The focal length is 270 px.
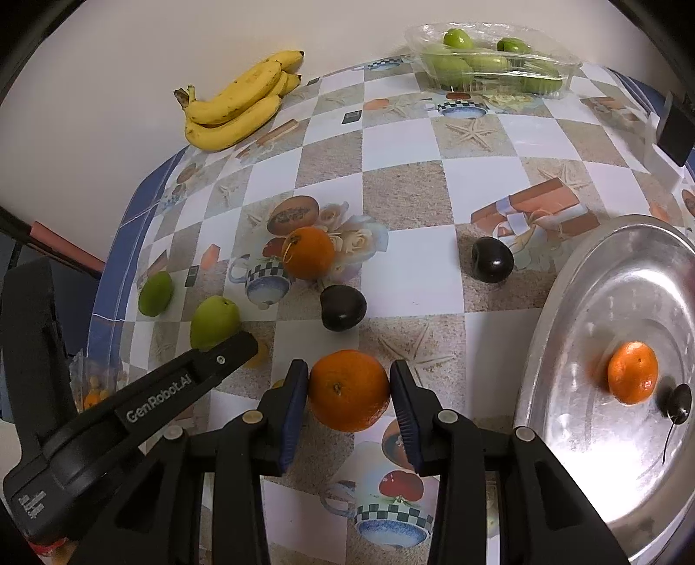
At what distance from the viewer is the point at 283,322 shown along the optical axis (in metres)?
0.195

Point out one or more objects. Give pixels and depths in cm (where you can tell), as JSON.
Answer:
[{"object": "black box", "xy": [676, 131]}, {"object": "tablecloth", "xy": [404, 174], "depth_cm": 19.2}, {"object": "dark fruit", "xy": [678, 409]}, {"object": "steel tray", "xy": [565, 361], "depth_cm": 11.2}]

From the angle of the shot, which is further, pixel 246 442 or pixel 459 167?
pixel 459 167

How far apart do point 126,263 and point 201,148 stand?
0.256 meters

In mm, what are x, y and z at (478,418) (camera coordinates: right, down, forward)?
(75, 68, 128)

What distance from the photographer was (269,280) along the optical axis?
212 millimetres

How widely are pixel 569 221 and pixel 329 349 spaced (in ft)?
0.641

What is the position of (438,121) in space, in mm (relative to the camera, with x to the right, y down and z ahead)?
(86, -164, 196)

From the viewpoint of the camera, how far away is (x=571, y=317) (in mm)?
112

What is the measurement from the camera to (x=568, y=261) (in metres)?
0.102

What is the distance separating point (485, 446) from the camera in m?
0.066

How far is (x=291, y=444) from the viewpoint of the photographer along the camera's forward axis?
0.249 feet

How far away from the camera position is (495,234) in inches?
6.03

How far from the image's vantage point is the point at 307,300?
19.3 cm

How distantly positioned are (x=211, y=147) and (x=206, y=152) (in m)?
0.058

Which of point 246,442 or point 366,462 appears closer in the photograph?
point 246,442

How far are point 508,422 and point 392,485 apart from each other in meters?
0.078

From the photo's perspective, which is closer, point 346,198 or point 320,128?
point 346,198
